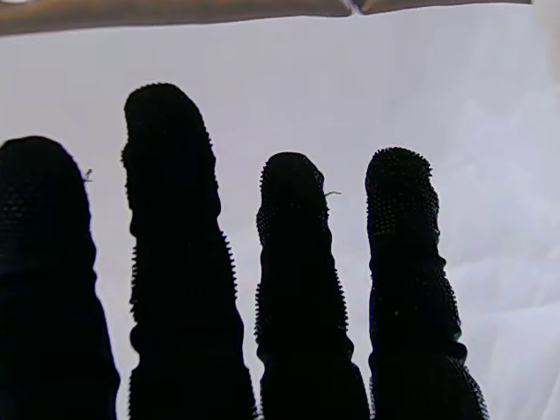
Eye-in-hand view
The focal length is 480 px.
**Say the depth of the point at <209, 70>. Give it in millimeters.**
434 millimeters.

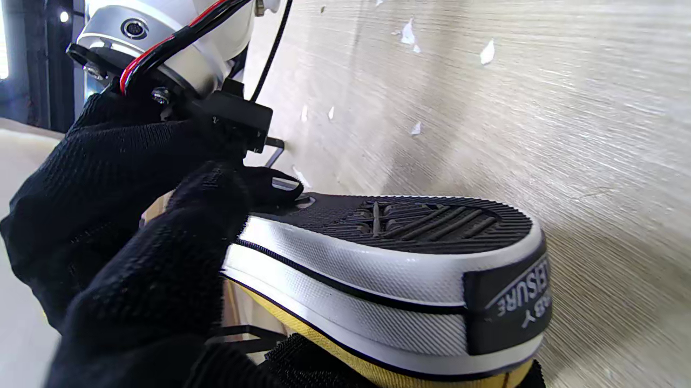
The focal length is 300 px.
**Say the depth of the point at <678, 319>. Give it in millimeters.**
88 millimeters.

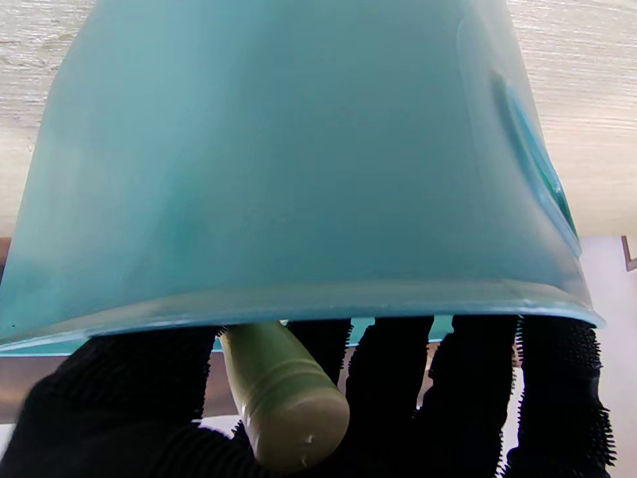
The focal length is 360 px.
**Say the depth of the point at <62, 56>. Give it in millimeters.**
192 millimeters.

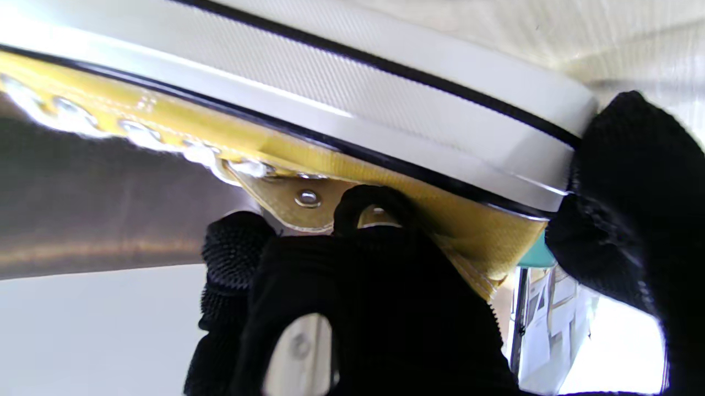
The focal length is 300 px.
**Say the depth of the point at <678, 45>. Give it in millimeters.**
122 millimeters.

